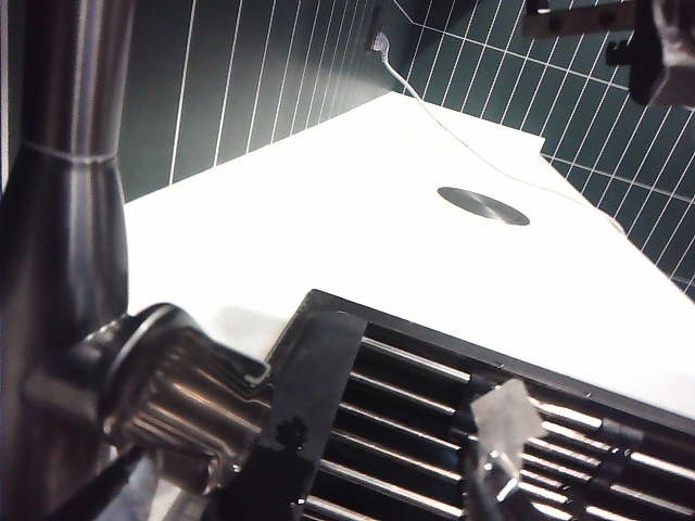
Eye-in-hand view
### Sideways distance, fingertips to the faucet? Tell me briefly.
Just about 67 mm left.

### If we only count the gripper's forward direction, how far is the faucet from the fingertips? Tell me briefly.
It's 47 mm.

